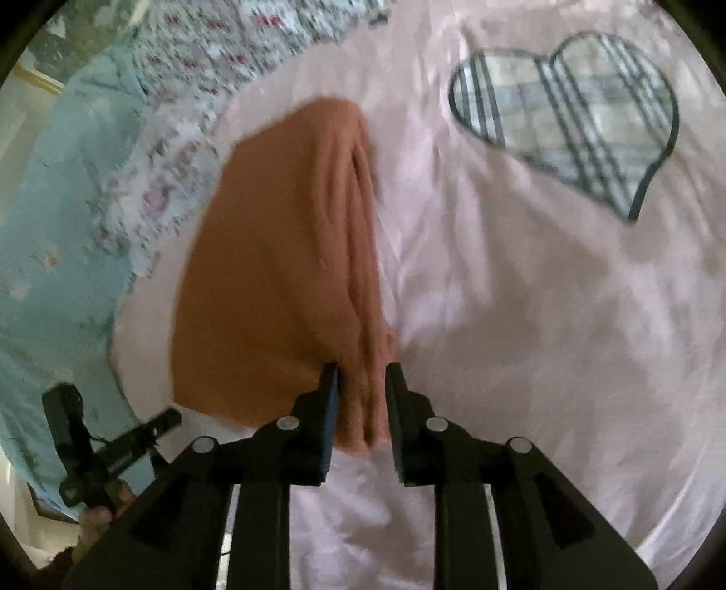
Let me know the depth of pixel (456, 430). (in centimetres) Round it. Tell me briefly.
7 centimetres, roughly.

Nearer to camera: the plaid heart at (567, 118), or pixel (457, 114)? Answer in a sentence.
The nearer one is the plaid heart at (567, 118).

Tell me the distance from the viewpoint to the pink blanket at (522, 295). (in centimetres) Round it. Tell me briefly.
Close to 12 centimetres.

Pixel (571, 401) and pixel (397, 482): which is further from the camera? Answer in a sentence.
Pixel (397, 482) is farther.

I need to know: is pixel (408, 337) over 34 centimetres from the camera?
no

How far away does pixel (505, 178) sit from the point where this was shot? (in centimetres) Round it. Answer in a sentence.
The camera is 15 centimetres from pixel (505, 178).

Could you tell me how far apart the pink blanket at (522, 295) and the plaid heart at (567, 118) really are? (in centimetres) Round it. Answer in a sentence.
I'd say 14 centimetres.

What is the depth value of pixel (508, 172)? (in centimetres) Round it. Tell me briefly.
15 centimetres.

